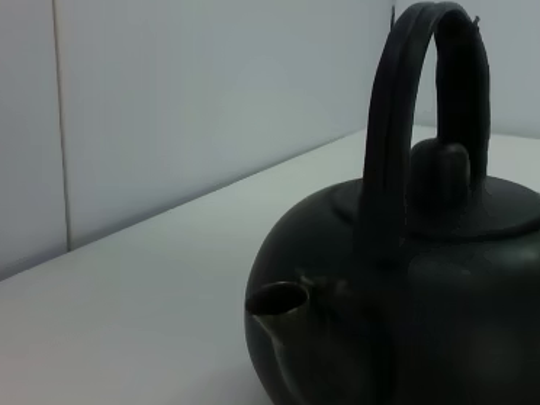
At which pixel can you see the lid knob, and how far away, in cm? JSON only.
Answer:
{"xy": [452, 164], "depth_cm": 30.5}

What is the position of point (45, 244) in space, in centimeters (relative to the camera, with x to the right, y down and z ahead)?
(-13.1, 2.5, 51.2)

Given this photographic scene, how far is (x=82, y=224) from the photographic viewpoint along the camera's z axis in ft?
1.752

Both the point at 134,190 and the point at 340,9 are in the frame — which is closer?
the point at 134,190

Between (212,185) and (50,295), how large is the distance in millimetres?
205

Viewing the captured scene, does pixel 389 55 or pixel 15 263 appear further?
pixel 15 263

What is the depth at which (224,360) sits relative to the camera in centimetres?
39.1

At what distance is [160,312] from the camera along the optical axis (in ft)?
1.438

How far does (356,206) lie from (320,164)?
388mm

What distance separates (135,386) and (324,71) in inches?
16.81

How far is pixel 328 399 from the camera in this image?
0.892 ft

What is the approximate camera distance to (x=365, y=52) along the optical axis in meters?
0.792

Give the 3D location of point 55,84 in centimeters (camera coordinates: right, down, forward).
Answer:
(-12.2, -6.7, 49.4)

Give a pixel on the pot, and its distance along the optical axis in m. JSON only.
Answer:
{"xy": [446, 349], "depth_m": 0.274}

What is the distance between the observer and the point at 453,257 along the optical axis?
284 millimetres

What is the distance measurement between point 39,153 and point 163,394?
19.0 centimetres

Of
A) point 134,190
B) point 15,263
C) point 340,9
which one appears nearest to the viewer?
point 15,263

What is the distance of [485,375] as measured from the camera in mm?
276

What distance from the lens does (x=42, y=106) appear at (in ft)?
1.604
